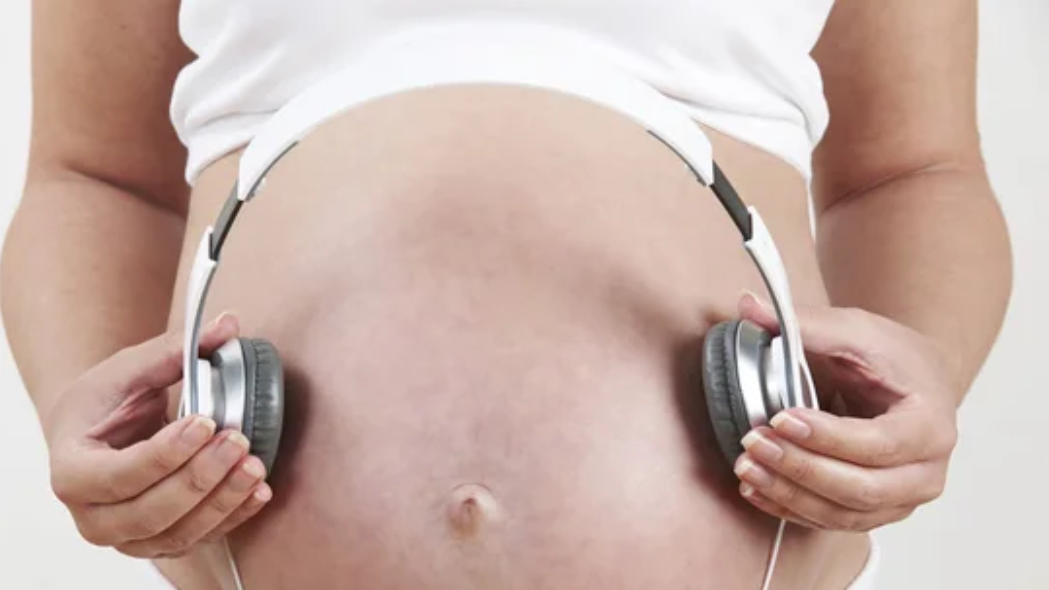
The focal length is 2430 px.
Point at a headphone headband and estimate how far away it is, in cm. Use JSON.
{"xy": [489, 71], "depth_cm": 88.8}
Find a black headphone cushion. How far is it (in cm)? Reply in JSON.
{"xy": [724, 388], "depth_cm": 80.5}
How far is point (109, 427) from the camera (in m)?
0.87
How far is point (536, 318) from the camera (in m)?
0.83
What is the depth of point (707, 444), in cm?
83.3
